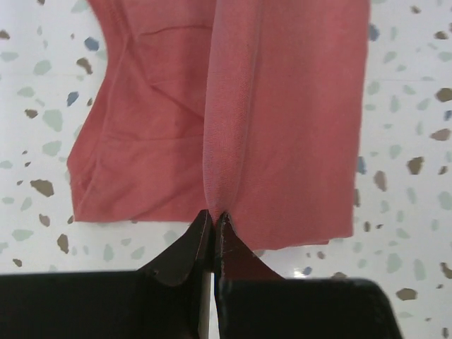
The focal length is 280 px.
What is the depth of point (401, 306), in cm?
27.0
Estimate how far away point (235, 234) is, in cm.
10.8
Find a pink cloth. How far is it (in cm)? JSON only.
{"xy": [227, 109], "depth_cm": 16.2}
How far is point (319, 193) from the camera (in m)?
0.260
